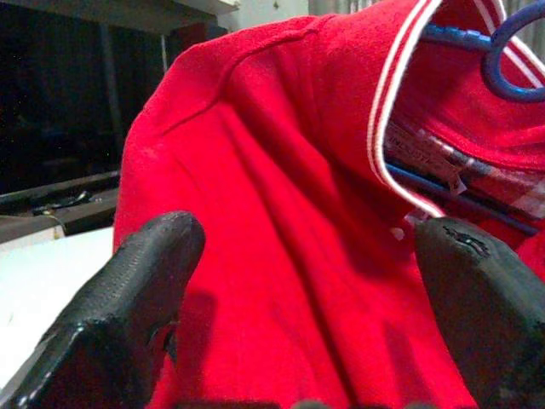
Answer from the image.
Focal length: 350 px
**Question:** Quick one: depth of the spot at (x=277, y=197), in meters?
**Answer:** 0.143

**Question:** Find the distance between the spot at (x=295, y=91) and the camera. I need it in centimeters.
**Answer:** 14.6

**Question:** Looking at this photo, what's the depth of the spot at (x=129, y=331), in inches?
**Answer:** 2.4

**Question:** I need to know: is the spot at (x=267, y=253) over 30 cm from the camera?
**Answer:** no

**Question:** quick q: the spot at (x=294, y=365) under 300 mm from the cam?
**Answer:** yes

